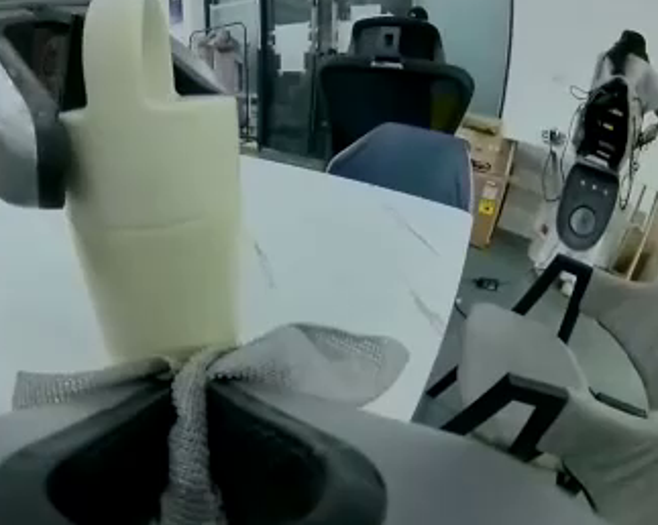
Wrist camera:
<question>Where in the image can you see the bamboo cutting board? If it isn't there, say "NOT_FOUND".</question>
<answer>NOT_FOUND</answer>
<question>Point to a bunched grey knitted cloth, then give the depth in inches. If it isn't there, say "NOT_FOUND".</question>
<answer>x=190, y=395, 3.5 in</answer>
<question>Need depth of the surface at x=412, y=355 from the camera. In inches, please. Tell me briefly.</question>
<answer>The depth is 10.3 in.</answer>
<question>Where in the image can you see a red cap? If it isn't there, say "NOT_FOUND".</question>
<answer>NOT_FOUND</answer>
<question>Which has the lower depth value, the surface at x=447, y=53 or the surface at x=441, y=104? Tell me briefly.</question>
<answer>The nearer one is the surface at x=441, y=104.</answer>
